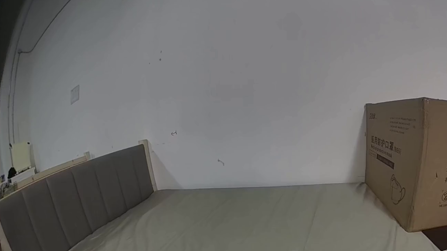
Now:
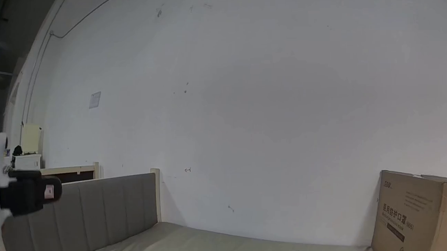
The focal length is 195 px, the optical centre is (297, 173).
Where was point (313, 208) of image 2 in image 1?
[301, 148]
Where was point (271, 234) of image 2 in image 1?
[263, 181]
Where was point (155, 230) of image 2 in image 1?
[151, 199]
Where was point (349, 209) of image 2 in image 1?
[337, 146]
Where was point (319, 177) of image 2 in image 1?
[302, 116]
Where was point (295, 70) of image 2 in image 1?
[265, 17]
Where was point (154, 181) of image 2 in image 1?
[144, 152]
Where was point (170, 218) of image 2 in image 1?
[165, 185]
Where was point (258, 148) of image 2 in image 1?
[238, 97]
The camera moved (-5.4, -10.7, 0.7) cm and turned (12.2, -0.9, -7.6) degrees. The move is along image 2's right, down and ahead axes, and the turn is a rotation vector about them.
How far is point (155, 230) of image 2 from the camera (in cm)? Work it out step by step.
Same point in image 1: (151, 199)
Lens distortion: too large to triangulate
Depth ≈ 102.7 cm
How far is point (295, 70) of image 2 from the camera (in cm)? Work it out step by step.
Same point in image 1: (265, 17)
Lens distortion: too large to triangulate
Depth ≈ 112.5 cm
